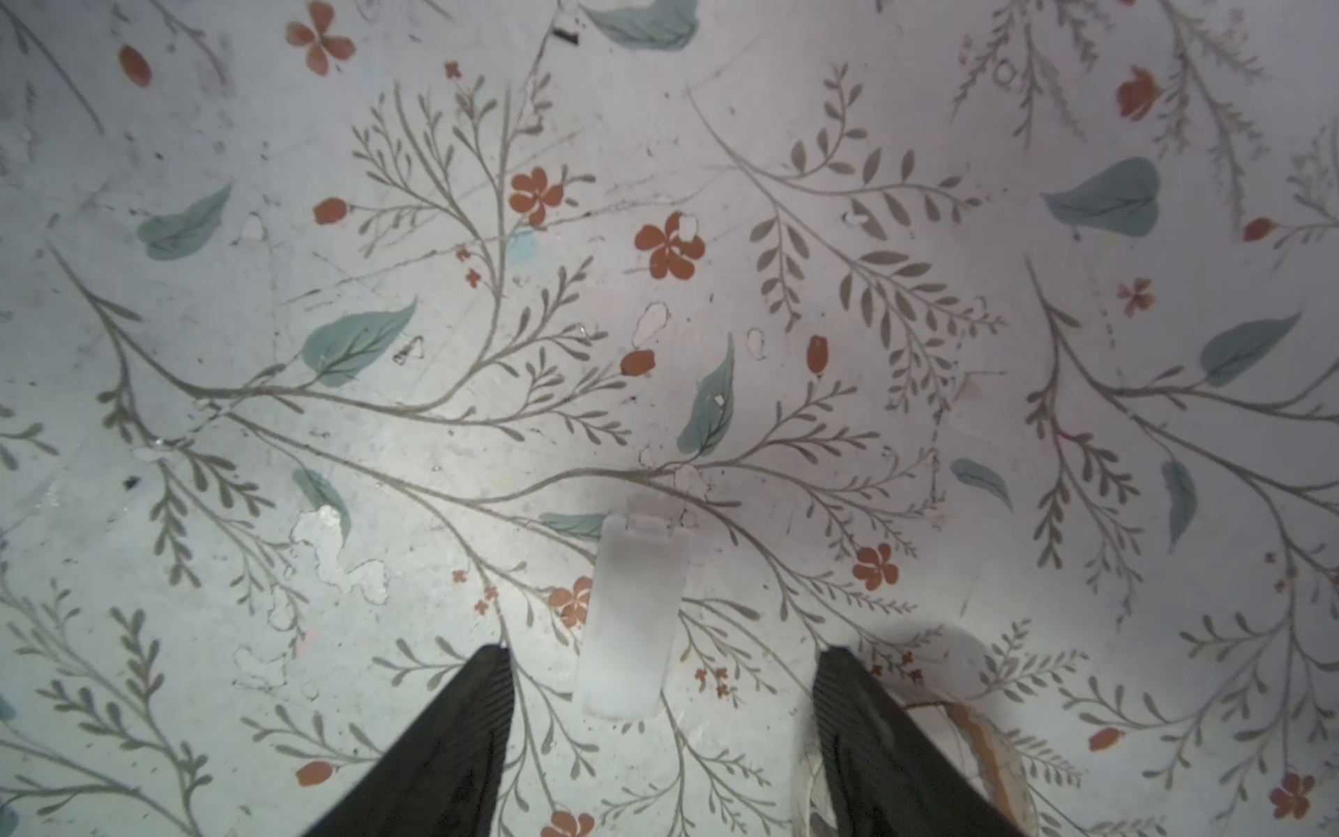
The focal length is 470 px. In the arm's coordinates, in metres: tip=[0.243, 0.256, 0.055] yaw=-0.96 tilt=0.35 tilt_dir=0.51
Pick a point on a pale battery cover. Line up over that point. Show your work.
Pale battery cover: at (630, 616)
Going straight down, the gripper lands at: (654, 575)
Error right in the picture ~ -0.007 m
Error up in the picture ~ -0.012 m
Picture right, in the arm's axes = (cos(yaw), sin(yaw)) = (cos(-0.96), sin(-0.96)) = (0.574, -0.819)
Picture up, in the arm's axes = (-sin(yaw), cos(yaw)) = (0.819, 0.574)
Move = error right * picture right + error up * picture up = -0.007 * (0.574, -0.819) + (-0.012) * (0.819, 0.574) = (-0.014, -0.001) m
New position = tip + move = (0.243, 0.256) + (-0.014, -0.001) = (0.229, 0.255) m
Distance to move = sqrt((-0.014)**2 + (-0.001)**2) = 0.014 m
Lined up already (within 0.02 m)? 0.014 < 0.02, so yes
